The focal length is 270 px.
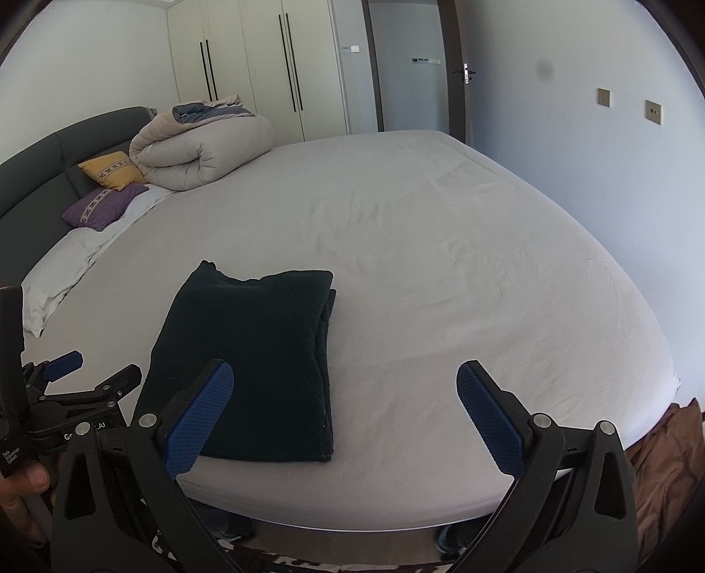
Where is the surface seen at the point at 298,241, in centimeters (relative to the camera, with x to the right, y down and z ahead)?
(-9.2, -8.5, 43.7)

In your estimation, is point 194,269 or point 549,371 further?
point 194,269

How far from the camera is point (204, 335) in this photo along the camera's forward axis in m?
0.223

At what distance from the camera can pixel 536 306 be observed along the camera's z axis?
270mm

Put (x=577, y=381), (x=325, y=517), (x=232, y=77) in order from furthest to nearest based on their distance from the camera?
(x=232, y=77) > (x=577, y=381) > (x=325, y=517)

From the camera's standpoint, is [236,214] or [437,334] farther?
[236,214]

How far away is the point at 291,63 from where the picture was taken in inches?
70.88

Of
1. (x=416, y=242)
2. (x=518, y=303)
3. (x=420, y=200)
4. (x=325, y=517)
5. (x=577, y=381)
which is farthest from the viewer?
(x=420, y=200)

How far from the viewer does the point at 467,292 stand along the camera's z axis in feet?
0.984

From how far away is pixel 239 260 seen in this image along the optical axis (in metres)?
0.415

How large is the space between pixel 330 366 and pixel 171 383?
14.2 cm

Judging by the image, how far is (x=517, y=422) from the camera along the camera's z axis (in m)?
0.067

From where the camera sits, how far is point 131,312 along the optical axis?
34.2cm

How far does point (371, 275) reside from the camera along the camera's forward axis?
345 mm

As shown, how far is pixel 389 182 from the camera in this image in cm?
63.1

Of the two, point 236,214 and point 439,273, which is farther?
point 236,214

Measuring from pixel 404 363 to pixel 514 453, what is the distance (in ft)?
0.580

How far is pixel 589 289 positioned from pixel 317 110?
8.497 ft

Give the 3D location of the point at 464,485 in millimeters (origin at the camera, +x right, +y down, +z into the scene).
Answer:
(75, 132, 146)

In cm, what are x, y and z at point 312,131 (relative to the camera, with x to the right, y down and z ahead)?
(-40.4, -153.1, 225.8)

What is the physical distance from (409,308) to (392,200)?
31.6cm

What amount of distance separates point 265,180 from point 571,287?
33.89 inches

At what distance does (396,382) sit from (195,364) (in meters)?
0.172
